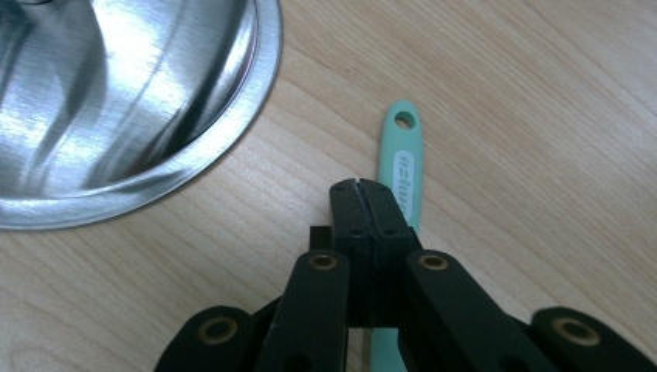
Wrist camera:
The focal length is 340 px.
Find out if the mint-green handle seen at (406, 165) is farther than 20 centimetres from the camera
=> nope
Tell me how far into the scene the spot at (96, 132) sits, measured from the camera.
=> 11.1 centimetres
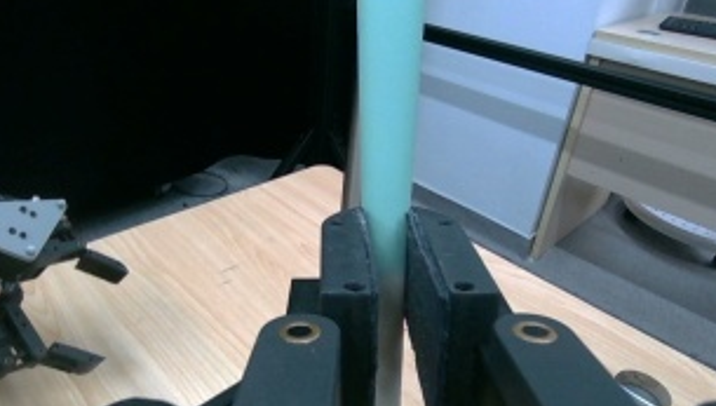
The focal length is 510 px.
Find out if the teal handle seen at (386, 88) is farther than 5 centimetres from the camera
=> yep
Tell me how far into the scene the spot at (592, 334) sits, measured from the camera.
=> 55.0 centimetres
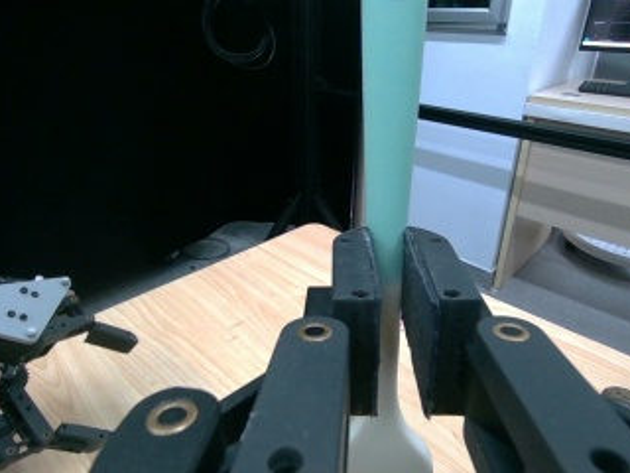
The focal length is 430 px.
Find out if the spot at (503, 294) is farther than 90 centimetres from the camera
=> yep
Tell me how far into the scene the handle seen at (390, 119) sits, measured from the camera.
=> 8.3 centimetres
